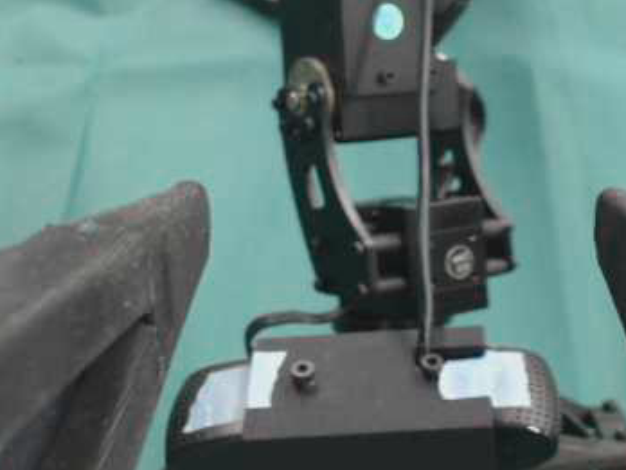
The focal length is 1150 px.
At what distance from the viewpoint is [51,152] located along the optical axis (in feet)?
1.97

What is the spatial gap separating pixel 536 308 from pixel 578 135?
11.2 centimetres

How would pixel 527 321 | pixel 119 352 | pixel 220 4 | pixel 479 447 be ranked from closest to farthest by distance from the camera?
pixel 119 352, pixel 479 447, pixel 527 321, pixel 220 4

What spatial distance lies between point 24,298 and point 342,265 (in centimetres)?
20.3

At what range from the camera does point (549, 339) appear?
0.51 metres

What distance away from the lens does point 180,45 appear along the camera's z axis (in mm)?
643

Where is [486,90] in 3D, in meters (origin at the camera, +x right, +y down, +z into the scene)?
(0.093, -0.077, 0.608)

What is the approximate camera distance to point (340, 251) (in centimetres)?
31.0

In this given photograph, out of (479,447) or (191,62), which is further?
(191,62)

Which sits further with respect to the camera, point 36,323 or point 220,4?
point 220,4

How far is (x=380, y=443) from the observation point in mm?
260

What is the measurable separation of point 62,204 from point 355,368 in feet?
1.10

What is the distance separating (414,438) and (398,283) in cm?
5.5

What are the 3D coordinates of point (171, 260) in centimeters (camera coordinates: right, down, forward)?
(-1.8, 0.3, 14.8)

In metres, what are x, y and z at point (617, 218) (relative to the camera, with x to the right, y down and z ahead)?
(0.041, -0.002, 0.153)

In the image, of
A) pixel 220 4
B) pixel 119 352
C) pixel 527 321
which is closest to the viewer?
pixel 119 352

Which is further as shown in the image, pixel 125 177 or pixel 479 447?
pixel 125 177

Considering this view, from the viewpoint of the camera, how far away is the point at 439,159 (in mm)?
335

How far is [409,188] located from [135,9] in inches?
8.14

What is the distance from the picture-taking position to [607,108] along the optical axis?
0.60 meters

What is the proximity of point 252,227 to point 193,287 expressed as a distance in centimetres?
40.2

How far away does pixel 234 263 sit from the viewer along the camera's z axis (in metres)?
0.55

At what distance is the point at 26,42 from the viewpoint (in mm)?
652
